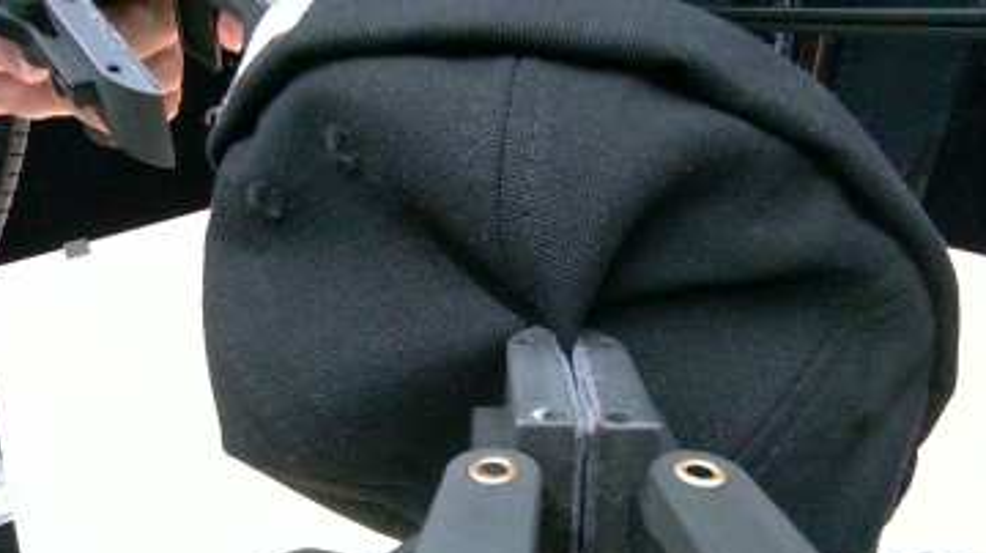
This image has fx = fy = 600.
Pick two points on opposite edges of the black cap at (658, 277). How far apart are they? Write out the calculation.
Physical span ≈ 15.8 cm
Edges: (209, 242), (954, 301)
Span in the image = √((954 − 209)² + (301 − 242)²) = 747 px
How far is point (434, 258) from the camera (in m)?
0.112
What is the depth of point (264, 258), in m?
0.125
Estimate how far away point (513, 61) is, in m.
0.108
